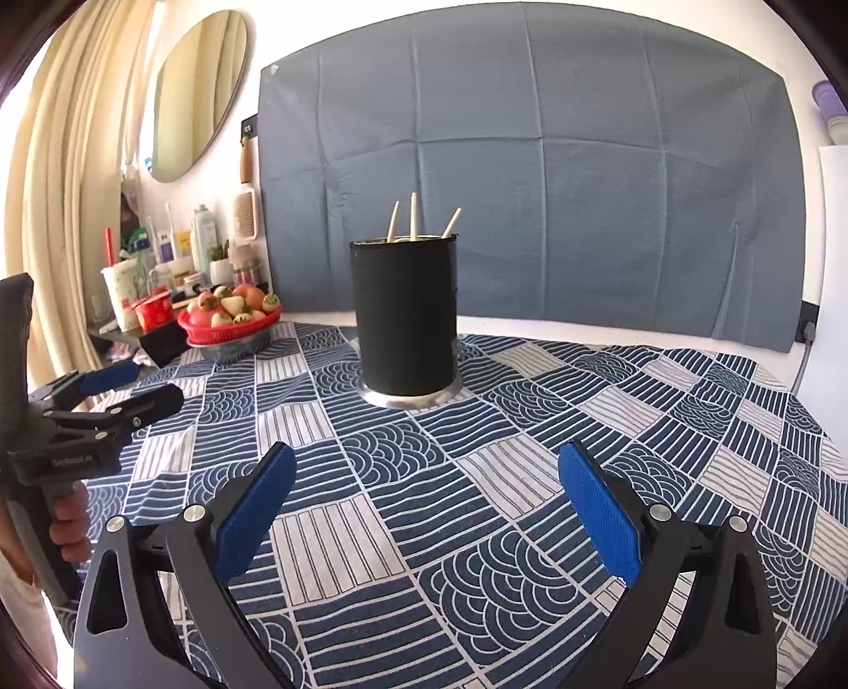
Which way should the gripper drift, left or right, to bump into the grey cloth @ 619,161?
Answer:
right
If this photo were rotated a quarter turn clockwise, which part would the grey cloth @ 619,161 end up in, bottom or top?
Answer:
bottom
